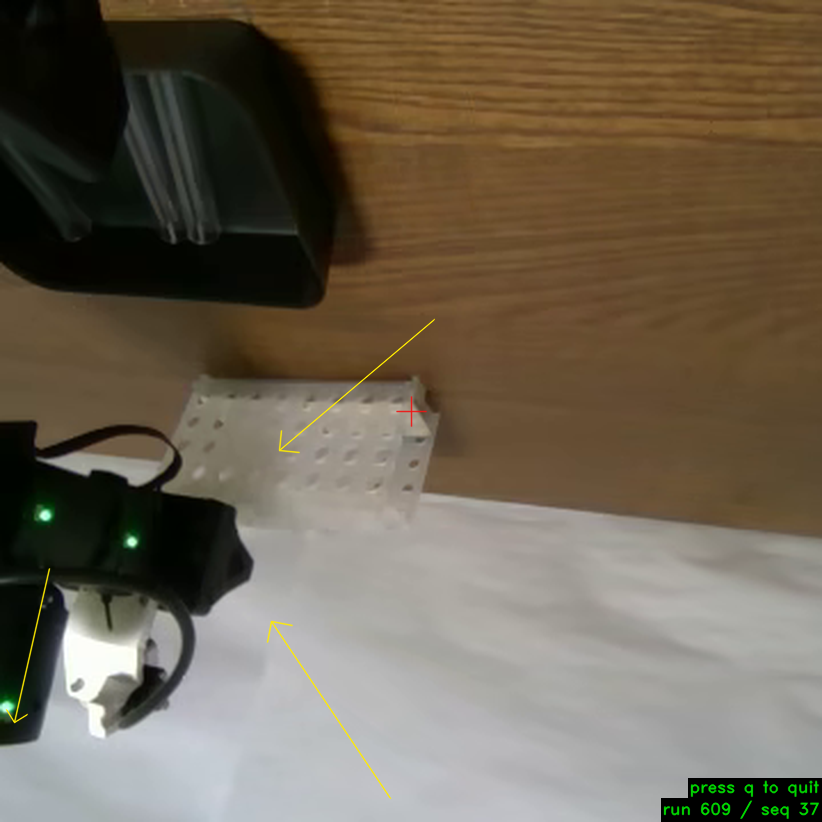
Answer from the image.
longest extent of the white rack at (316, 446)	6.7 inches.
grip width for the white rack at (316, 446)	4.0 inches.
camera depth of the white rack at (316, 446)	19.5 inches.
